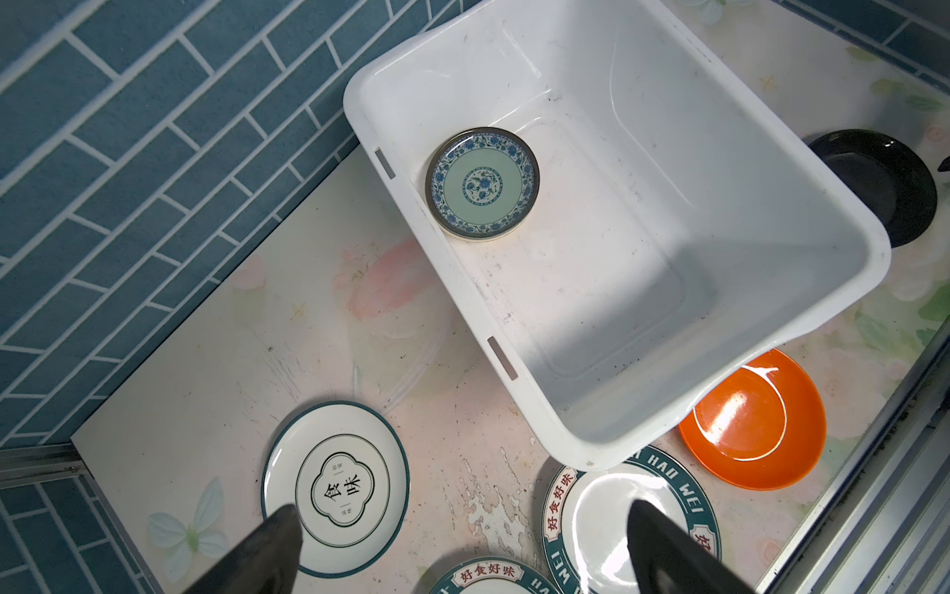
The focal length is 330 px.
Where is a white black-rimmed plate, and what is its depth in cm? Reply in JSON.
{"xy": [338, 467], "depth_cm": 40.6}
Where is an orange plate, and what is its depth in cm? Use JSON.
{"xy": [753, 431], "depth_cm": 37.3}
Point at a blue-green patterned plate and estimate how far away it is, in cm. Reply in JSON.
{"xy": [483, 176], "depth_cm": 44.8}
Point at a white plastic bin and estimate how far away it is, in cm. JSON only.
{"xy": [690, 246], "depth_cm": 40.7}
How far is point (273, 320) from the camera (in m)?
0.46
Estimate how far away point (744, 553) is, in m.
0.35
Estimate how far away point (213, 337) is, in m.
0.46
